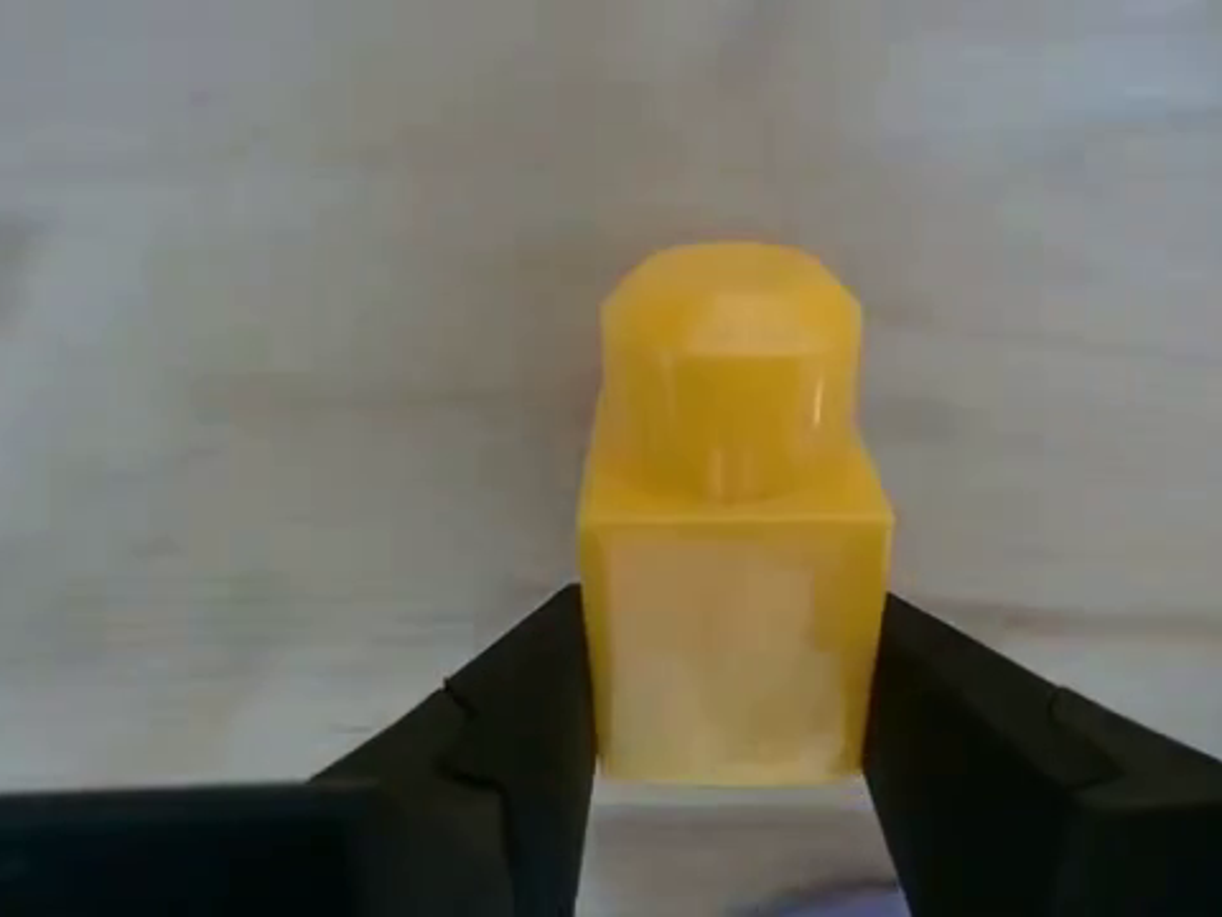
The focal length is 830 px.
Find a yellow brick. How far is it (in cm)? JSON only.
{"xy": [731, 574], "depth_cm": 8.4}
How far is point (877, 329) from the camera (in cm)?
11.8
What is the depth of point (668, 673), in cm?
8.9
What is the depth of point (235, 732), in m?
0.132
